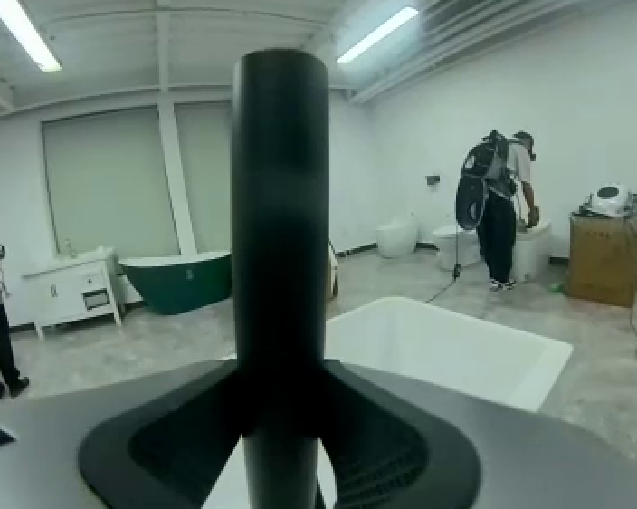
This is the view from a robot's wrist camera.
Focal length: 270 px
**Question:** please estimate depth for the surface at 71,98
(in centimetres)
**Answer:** 229.1 cm.

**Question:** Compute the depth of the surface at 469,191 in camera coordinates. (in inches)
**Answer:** 87.4 in.

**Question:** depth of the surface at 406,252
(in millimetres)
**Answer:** 4136 mm.

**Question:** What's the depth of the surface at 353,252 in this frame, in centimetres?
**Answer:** 469.2 cm.

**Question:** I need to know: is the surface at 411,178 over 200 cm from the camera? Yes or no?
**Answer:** Yes.

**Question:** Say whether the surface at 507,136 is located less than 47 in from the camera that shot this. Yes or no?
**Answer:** No.

